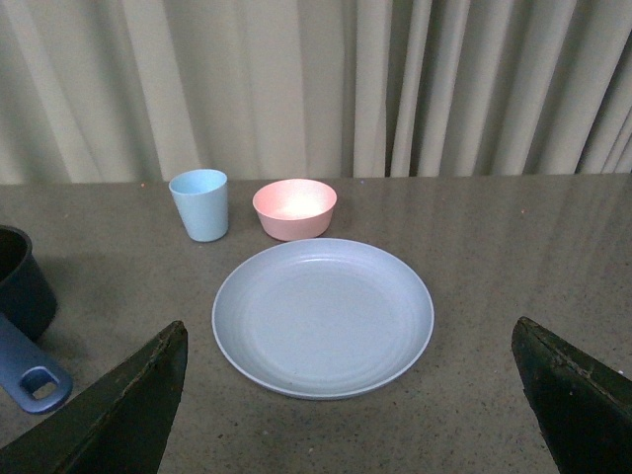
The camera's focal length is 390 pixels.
<question>Looking at the plate, how wide is it (metres)?</question>
<answer>The plate is roughly 0.215 m across.</answer>
<question>Camera-to-plate range (metres)?</question>
<answer>From where the picture was taken, the plate is about 0.416 m away.</answer>
